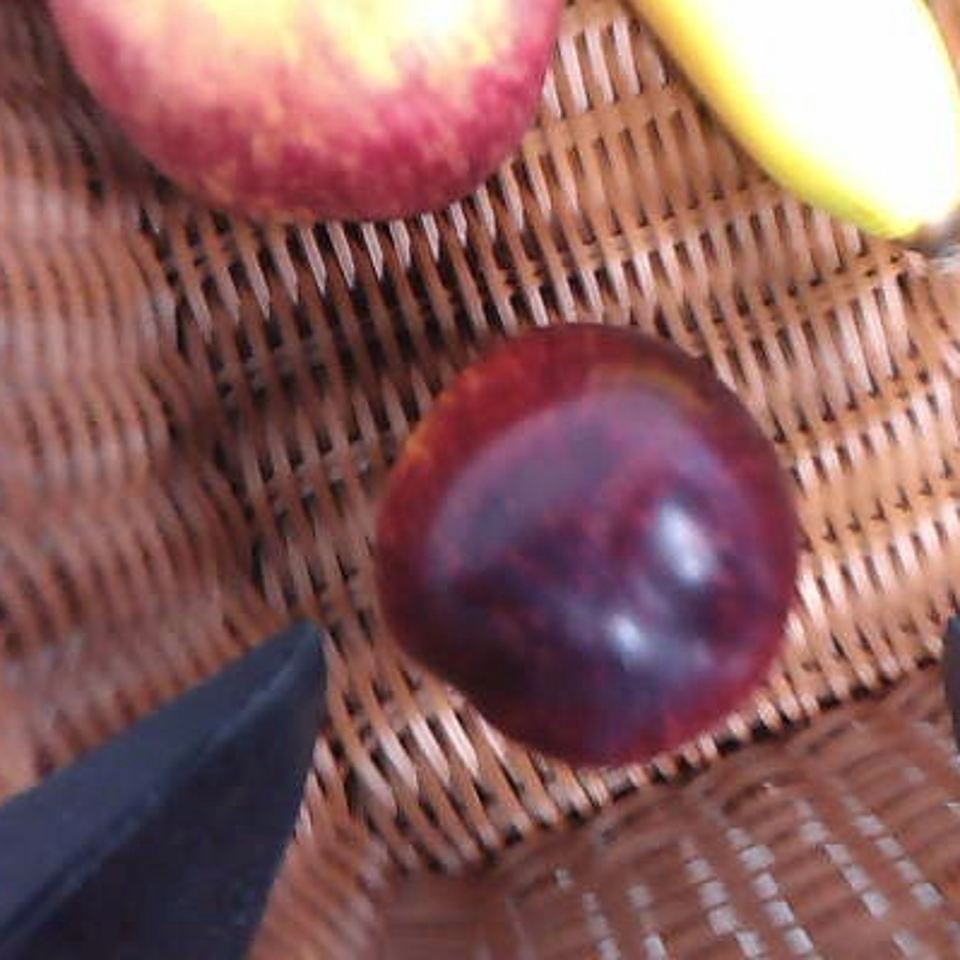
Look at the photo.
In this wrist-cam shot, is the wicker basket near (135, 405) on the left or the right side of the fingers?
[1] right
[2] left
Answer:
[2]
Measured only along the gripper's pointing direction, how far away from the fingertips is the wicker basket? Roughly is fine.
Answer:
2 in.
